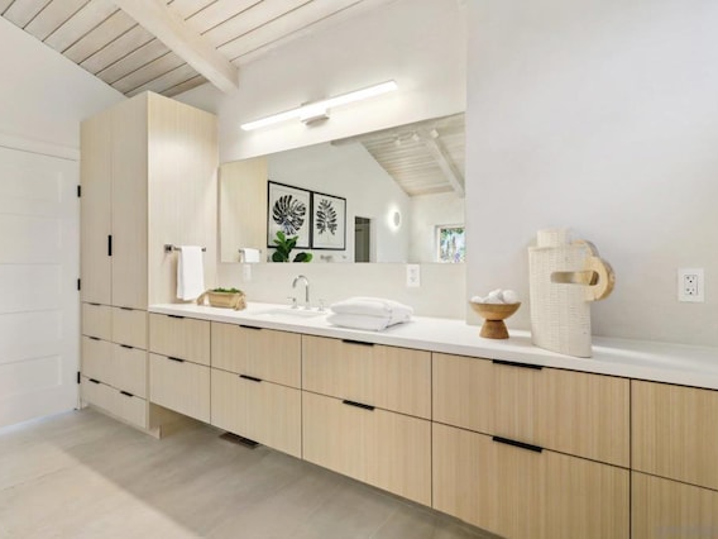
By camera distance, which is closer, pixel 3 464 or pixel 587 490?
pixel 587 490

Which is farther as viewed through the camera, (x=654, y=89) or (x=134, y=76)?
(x=134, y=76)

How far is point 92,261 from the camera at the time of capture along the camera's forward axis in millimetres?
2978

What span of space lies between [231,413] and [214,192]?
1.81 metres

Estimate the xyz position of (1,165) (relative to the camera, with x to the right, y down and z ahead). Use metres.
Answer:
(-2.63, -0.77, 2.65)

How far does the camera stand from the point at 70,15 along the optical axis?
2.59 meters

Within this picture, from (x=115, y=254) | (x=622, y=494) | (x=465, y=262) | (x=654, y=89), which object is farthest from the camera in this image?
(x=115, y=254)

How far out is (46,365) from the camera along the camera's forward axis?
2.89m

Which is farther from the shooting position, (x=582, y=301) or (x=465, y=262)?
(x=465, y=262)

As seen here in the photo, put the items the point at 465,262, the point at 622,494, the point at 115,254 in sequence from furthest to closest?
the point at 115,254 → the point at 465,262 → the point at 622,494

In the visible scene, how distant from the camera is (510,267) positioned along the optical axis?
175cm

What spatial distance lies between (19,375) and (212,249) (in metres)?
1.71

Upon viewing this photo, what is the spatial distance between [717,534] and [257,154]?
9.69 feet

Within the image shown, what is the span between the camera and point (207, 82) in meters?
3.11

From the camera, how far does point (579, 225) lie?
1.60 m

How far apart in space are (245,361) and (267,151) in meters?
1.57

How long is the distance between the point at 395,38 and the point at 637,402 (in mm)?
2128

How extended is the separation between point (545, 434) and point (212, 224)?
271 cm

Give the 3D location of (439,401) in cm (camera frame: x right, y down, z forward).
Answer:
(30, 50, 143)

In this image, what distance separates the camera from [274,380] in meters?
1.90

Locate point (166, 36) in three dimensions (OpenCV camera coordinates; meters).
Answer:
(-1.29, -1.55, 2.43)

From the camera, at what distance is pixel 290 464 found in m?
2.28

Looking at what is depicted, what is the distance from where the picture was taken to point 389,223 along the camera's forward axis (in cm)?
224
